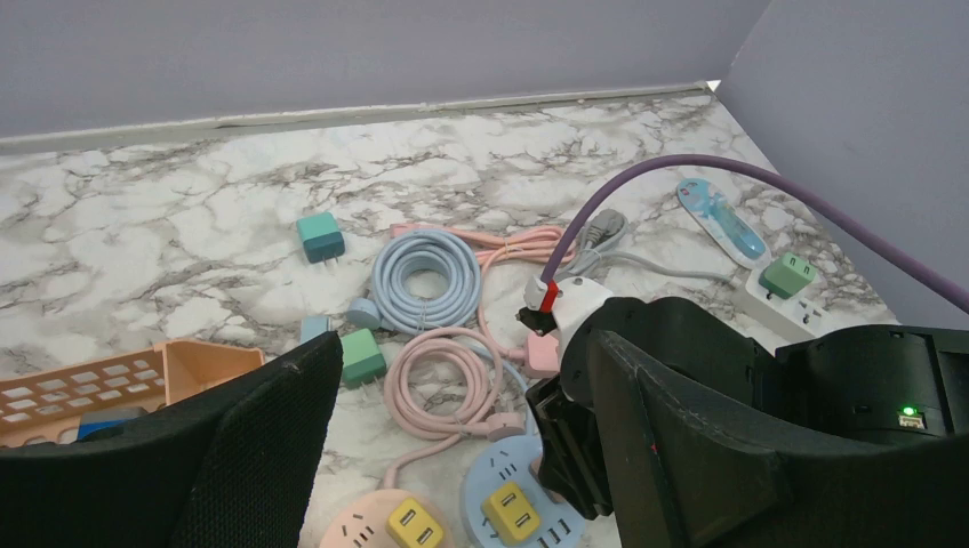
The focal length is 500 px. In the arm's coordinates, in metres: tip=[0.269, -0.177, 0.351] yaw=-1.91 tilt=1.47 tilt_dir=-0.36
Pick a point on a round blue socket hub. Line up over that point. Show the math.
Round blue socket hub: pixel (503, 465)
Spot straight below the gripper: (411, 501)
Offset right in the image ≈ 0.080 m
Offset up in the image ≈ 0.040 m
Image right, in the arm's axes = (cos(yaw), sin(yaw)) = (cos(-1.91), sin(-1.91)) = (-0.333, -0.943)
Image up, in the arm's axes = (-sin(yaw), cos(yaw)) = (0.943, -0.333)
Move = offset right × image right + offset up × image up = 0.080 × (-0.333, -0.943) + 0.040 × (0.943, -0.333) = (0.011, -0.089) m
Target = tip + move = (0.269, -0.177) + (0.011, -0.089) = (0.280, -0.266) m
Length of the move = √(0.011² + (-0.089)²) = 0.090 m
Lined up before moving (within 0.02 m)? 0.090 ≥ 0.02, so no
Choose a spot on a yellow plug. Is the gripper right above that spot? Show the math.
Yellow plug: pixel (506, 507)
Spot straight below the gripper: (411, 501)
Offset right in the image ≈ 0.073 m
Offset up in the image ≈ -0.002 m
Image right, in the arm's axes = (cos(yaw), sin(yaw)) = (cos(-1.91), sin(-1.91)) = (-0.333, -0.943)
Image up, in the arm's axes = (-sin(yaw), cos(yaw)) = (0.943, -0.333)
Move = offset right × image right + offset up × image up = 0.073 × (-0.333, -0.943) + (-0.002) × (0.943, -0.333) = (-0.026, -0.068) m
Target = tip + move = (0.269, -0.177) + (-0.026, -0.068) = (0.243, -0.245) m
Length of the move = √((-0.026)² + (-0.068)²) = 0.073 m
Lined up (within 0.02 m)? 0.073 ≥ 0.02, so no
